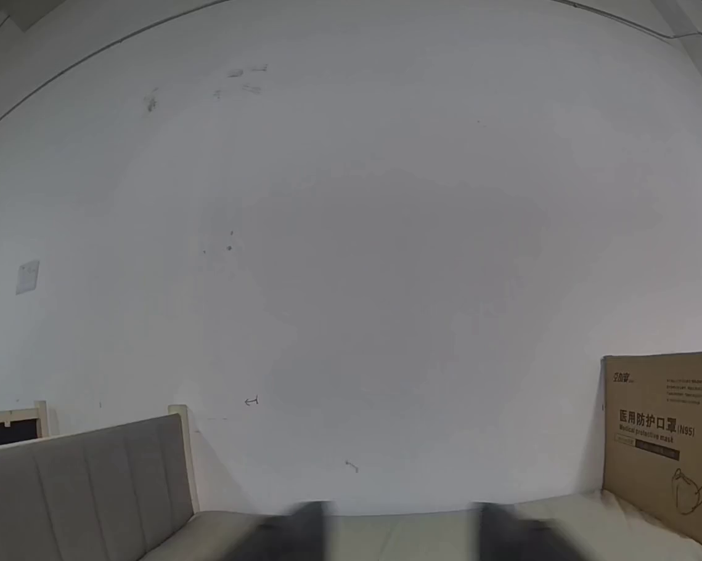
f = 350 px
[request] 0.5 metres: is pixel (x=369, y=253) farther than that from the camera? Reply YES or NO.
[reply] YES
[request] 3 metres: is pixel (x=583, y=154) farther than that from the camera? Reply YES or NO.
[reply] NO
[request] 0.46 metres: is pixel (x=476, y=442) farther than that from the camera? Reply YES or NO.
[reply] YES
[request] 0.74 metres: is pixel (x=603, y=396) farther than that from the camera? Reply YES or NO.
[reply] YES
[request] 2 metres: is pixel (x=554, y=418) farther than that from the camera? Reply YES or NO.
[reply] NO
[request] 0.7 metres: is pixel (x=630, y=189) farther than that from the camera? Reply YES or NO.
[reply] YES
